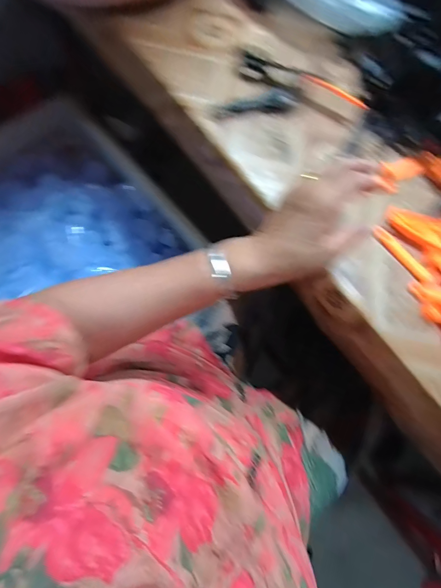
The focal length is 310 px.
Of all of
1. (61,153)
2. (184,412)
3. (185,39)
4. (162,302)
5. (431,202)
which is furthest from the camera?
(61,153)

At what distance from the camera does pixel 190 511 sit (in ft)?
0.707

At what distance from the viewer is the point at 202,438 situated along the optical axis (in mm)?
248

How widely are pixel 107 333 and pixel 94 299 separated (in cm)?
3.3

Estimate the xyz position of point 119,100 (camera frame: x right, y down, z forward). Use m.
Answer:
(-0.305, -0.587, 0.944)

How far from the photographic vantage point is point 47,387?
0.196 m

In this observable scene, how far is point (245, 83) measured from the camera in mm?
403

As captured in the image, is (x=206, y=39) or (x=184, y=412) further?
(x=206, y=39)

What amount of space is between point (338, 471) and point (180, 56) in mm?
598

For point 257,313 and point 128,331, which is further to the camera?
point 257,313

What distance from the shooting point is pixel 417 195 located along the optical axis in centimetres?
37.4

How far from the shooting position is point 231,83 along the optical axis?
0.402 m

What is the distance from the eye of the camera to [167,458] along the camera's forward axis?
22.1cm

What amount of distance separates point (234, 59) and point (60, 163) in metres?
0.563

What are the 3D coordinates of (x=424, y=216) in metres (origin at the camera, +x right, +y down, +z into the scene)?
(0.240, -0.091, 0.367)

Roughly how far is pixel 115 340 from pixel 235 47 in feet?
1.349

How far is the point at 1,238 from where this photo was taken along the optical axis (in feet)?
2.152

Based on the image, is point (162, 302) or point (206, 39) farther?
point (206, 39)

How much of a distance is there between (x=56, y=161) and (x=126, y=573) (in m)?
0.867

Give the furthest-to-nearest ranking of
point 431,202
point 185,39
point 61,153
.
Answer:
point 61,153 → point 185,39 → point 431,202

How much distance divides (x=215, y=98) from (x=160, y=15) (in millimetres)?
158

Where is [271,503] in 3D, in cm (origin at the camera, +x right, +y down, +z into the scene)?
(4.8, 19.5, 29.0)

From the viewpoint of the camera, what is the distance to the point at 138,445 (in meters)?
0.219
